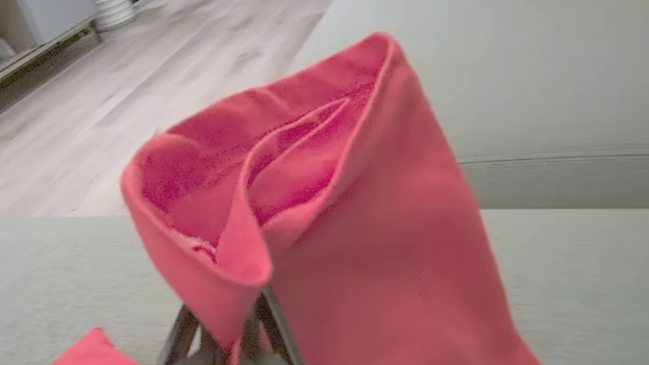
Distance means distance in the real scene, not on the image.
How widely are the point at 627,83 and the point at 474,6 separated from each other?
0.280 meters

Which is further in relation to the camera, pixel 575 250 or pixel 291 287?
pixel 575 250

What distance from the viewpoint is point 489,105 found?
1.759ft

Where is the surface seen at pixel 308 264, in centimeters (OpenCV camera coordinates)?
(-0.4, 2.0, 12.5)

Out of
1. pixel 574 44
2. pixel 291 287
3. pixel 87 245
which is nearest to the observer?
pixel 291 287

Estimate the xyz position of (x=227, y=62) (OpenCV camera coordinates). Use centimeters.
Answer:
(-39.4, -48.2, 206.1)

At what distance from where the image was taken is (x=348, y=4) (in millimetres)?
969

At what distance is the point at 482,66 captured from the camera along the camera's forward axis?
602 millimetres

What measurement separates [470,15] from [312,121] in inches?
25.52

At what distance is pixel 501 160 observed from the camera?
489mm

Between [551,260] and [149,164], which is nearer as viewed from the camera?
[149,164]

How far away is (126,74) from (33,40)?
0.647 metres

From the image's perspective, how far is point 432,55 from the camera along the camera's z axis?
64.8 centimetres

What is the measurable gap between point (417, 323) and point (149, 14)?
11.615 ft

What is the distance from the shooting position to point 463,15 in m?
0.737

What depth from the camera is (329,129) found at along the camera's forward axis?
0.450 ft

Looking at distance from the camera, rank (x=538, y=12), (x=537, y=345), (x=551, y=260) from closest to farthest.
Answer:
(x=537, y=345), (x=551, y=260), (x=538, y=12)

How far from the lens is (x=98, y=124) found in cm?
179.9

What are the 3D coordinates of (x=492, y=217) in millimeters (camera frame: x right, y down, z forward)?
(116, 26, 380)

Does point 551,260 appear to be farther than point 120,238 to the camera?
No

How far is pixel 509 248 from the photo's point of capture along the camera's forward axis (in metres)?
0.330

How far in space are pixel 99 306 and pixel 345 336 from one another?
10.53 inches

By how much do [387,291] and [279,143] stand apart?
4.9 cm
